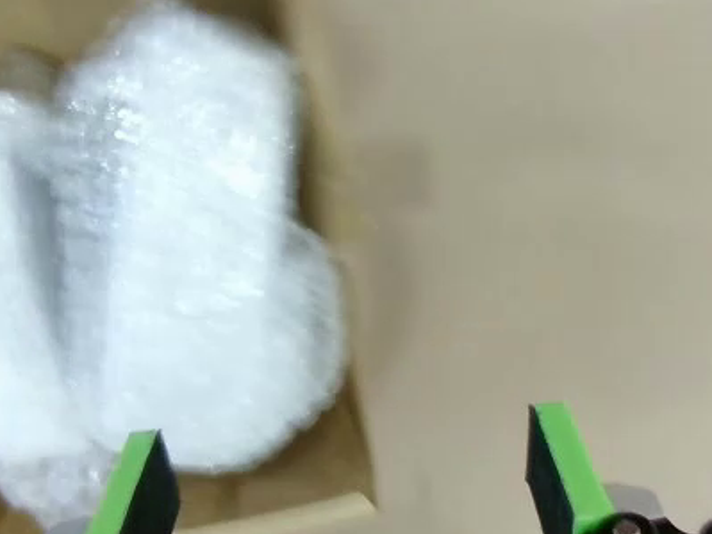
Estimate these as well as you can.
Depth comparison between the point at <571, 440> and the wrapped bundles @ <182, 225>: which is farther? the wrapped bundles @ <182, 225>
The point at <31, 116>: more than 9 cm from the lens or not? yes
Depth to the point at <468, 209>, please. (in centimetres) ~30.2 cm
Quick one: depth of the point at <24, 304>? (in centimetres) ~20.1 cm
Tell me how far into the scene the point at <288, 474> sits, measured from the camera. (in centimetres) ~26.2 cm
